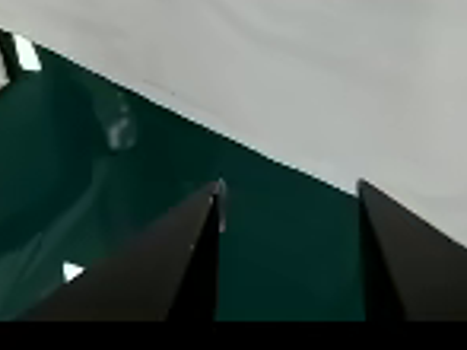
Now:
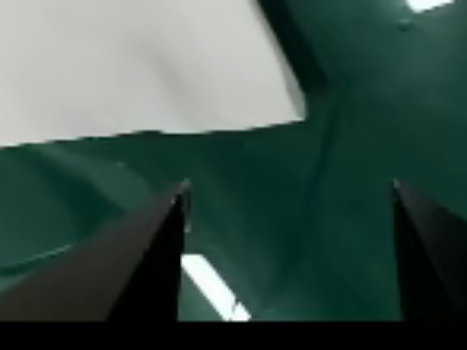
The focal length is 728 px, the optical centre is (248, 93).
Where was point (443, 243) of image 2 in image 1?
on the gripper
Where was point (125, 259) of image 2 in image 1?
on the gripper
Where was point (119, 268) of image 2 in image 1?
on the gripper
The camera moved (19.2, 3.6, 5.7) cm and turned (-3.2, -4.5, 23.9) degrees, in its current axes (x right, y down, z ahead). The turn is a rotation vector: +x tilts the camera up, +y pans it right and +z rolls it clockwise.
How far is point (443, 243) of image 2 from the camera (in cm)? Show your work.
Same point in image 1: it moves with the camera, so can't triangulate
Estimated depth ≈ 12.9 cm
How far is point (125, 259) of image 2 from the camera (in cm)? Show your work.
Same point in image 1: it moves with the camera, so can't triangulate
Estimated depth ≈ 12.4 cm
